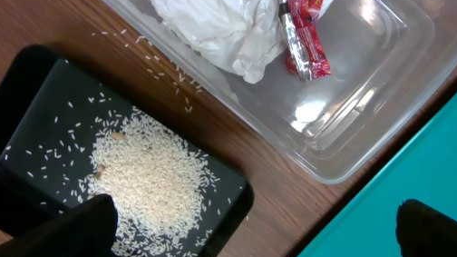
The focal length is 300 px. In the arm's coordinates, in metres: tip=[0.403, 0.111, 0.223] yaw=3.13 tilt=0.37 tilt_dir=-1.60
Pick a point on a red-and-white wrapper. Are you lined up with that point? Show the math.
Red-and-white wrapper: at (303, 15)
Going straight down, the gripper lands at: (256, 121)
Offset right in the image ≈ 0.042 m
Offset up in the image ≈ 0.102 m
Image right, in the arm's axes = (cos(yaw), sin(yaw)) = (cos(3.13), sin(3.13)) = (-1.000, 0.012)
Image up, in the arm's axes = (-sin(yaw), cos(yaw)) = (-0.012, -1.000)
Move = offset right × image right + offset up × image up = 0.042 × (-1.000, 0.012) + 0.102 × (-0.012, -1.000) = (-0.043, -0.101) m
New position = tip + move = (0.403, 0.111) + (-0.043, -0.101) = (0.360, 0.010) m
Length of the move = √((-0.043)² + (-0.101)²) = 0.110 m
Lined up (within 0.02 m)? 0.110 ≥ 0.02, so no
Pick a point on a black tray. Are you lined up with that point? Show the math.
Black tray: at (32, 106)
Going straight down, the gripper lands at: (256, 121)
Offset right in the image ≈ -0.247 m
Offset up in the image ≈ 0.012 m
Image right, in the arm's axes = (cos(yaw), sin(yaw)) = (cos(3.13), sin(3.13)) = (-1.000, 0.012)
Image up, in the arm's axes = (-sin(yaw), cos(yaw)) = (-0.012, -1.000)
Move = offset right × image right + offset up × image up = -0.247 × (-1.000, 0.012) + 0.012 × (-0.012, -1.000) = (0.247, -0.015) m
New position = tip + move = (0.403, 0.111) + (0.247, -0.015) = (0.650, 0.096) m
Length of the move = √(0.247² + (-0.015)²) = 0.247 m
Lined up (within 0.02 m)? 0.247 ≥ 0.02, so no
